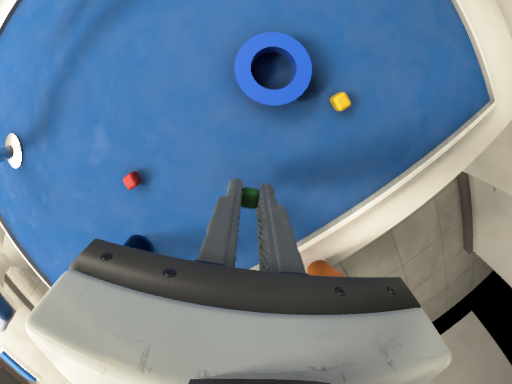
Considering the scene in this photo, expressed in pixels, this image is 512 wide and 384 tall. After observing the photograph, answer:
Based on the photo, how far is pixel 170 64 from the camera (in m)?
0.193

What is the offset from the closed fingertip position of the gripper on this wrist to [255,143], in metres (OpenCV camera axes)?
(0.005, -0.049, 0.017)

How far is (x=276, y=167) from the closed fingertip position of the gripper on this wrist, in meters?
0.046

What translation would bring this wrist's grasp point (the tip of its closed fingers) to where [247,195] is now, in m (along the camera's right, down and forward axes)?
(-0.001, 0.002, -0.017)

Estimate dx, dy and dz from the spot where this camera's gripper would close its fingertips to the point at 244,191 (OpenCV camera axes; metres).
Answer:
(-0.004, -0.002, -0.016)

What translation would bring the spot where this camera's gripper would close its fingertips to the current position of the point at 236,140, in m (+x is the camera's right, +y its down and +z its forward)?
(-0.014, -0.052, 0.015)

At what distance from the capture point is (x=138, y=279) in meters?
0.061

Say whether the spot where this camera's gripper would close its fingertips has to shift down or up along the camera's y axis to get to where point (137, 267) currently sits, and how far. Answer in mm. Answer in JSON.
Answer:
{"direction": "down", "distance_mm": 23}

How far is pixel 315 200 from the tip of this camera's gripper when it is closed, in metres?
0.082

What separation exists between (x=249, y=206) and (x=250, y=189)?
0.58 inches

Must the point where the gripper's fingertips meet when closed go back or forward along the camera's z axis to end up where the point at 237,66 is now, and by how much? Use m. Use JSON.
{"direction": "back", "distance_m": 0.030}

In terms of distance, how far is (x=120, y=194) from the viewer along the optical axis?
0.794 ft

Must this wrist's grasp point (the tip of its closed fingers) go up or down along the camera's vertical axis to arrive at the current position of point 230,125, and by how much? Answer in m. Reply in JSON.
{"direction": "up", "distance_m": 0.066}

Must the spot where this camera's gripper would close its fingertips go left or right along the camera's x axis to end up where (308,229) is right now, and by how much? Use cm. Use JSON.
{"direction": "right", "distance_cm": 6.7}

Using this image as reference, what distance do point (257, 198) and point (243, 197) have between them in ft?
0.039

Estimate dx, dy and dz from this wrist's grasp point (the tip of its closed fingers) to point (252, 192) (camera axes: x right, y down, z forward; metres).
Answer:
(0.003, -0.001, -0.015)

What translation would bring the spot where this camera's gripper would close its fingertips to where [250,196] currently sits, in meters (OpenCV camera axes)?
(0.001, 0.002, -0.017)

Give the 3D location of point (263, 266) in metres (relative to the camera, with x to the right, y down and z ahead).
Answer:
(0.004, 0.039, 0.115)

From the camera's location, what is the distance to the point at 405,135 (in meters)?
0.221

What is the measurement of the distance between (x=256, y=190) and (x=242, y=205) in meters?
0.018
